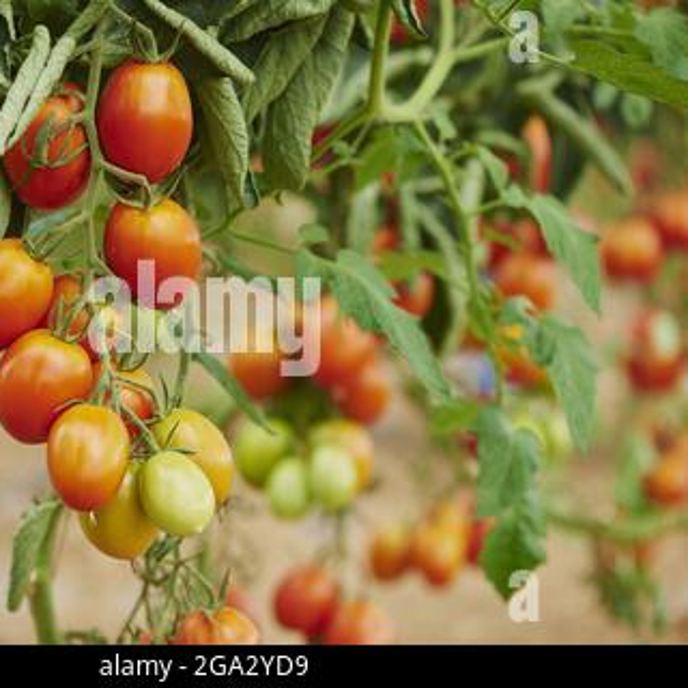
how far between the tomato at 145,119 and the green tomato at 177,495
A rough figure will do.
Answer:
178 mm.
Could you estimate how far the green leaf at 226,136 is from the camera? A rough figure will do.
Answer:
1080 mm.
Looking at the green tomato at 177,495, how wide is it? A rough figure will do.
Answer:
34 mm.
